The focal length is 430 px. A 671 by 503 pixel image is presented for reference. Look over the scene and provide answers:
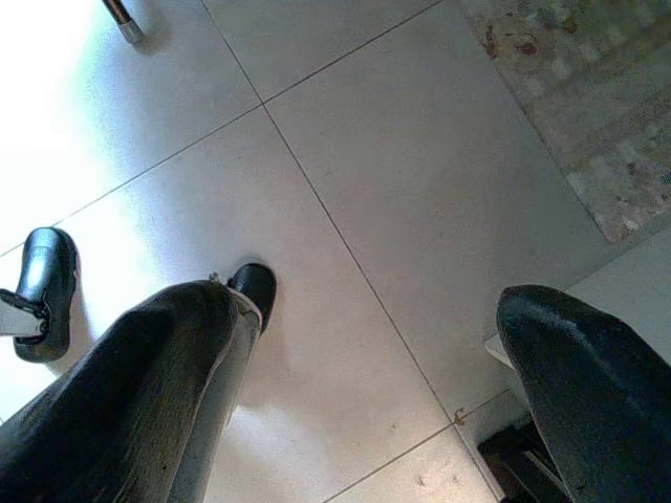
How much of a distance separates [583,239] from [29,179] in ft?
2.797

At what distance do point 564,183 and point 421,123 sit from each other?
248mm

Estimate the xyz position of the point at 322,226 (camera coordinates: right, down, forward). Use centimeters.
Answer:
(-2.0, -3.1, 64.6)

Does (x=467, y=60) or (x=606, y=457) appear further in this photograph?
(x=467, y=60)

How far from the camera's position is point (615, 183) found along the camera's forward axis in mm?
672

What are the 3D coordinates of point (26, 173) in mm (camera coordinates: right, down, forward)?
(-457, -109, 627)

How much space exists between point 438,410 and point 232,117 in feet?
1.796

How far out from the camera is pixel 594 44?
0.655m

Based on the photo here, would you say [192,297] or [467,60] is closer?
[192,297]

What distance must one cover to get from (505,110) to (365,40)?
0.241m

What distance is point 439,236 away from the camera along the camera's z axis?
651 mm

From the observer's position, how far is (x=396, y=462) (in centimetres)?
66.3

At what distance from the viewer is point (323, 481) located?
0.664 metres

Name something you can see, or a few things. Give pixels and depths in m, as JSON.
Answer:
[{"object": "tiled floor", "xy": [346, 157], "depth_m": 0.641}]

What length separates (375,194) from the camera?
645 mm

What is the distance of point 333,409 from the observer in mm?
658

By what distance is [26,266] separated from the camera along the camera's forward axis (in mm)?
620
